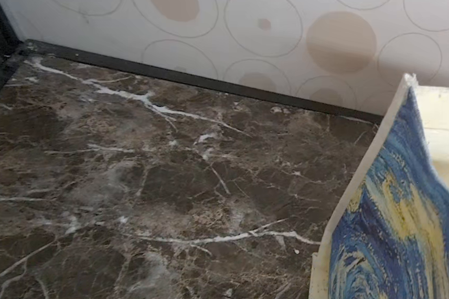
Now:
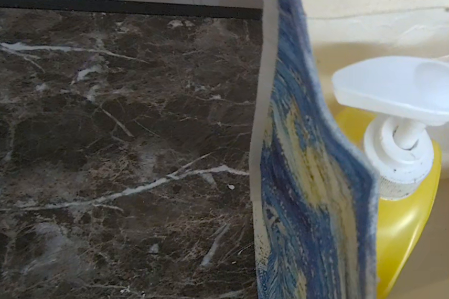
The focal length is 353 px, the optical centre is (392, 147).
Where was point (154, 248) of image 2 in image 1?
[229, 292]
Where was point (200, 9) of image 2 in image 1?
[295, 100]
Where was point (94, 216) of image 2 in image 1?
[189, 254]
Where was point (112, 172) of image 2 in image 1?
[209, 220]
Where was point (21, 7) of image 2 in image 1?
[170, 80]
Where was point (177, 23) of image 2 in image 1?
[277, 109]
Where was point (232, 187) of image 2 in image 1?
[297, 251]
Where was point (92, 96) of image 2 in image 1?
[206, 156]
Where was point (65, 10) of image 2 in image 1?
[201, 87]
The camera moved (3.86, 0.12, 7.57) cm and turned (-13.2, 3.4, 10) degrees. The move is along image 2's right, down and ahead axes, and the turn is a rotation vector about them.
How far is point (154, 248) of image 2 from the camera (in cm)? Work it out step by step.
Match in image 1: (229, 292)
Lens distortion: small, but non-square pixels can throw off triangulation
Depth ≈ 32.5 cm
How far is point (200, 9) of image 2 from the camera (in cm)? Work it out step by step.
Match in image 1: (295, 100)
Lens distortion: small, but non-square pixels can throw off triangulation
Depth ≈ 46.2 cm
